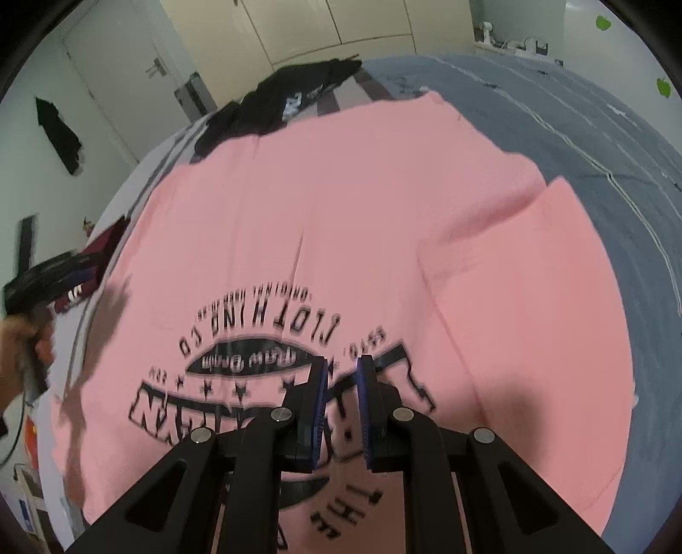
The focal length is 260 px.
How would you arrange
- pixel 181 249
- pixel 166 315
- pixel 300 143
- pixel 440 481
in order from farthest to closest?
pixel 300 143 → pixel 181 249 → pixel 166 315 → pixel 440 481

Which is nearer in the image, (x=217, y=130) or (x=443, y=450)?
(x=443, y=450)

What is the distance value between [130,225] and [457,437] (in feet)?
2.067

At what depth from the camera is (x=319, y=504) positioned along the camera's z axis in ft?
0.410

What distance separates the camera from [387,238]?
210 mm

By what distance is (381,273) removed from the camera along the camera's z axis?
0.640 feet

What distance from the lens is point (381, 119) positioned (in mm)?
327

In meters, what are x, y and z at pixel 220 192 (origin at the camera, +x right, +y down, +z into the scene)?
(-0.175, -0.151, 0.333)

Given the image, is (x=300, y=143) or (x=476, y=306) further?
(x=300, y=143)

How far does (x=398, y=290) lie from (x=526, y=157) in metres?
0.249

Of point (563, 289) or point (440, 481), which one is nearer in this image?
point (440, 481)

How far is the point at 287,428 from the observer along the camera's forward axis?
0.243 feet

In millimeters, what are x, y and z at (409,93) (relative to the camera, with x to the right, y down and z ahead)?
(130, -384, 377)

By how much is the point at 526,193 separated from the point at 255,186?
12.33 inches

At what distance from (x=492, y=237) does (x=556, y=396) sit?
129mm

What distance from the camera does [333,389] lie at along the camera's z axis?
161 millimetres

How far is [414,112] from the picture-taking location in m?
0.321

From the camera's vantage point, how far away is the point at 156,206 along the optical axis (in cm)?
40.5

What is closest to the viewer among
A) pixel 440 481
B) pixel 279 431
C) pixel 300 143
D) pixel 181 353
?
pixel 440 481

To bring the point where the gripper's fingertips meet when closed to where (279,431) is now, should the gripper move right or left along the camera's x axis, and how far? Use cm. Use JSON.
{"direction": "left", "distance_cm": 2.0}

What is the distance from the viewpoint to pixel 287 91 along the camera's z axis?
0.456 metres

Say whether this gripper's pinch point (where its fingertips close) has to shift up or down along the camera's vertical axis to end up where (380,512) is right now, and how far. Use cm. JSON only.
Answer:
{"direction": "down", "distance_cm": 8.9}

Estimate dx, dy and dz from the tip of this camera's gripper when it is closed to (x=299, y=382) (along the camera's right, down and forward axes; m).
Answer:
(-0.029, 0.021, 0.040)

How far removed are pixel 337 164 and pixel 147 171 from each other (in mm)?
729

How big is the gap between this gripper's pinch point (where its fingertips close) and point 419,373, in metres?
0.053

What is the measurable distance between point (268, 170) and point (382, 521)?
1.282ft

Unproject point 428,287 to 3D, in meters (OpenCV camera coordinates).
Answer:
(0.062, -0.007, 0.179)
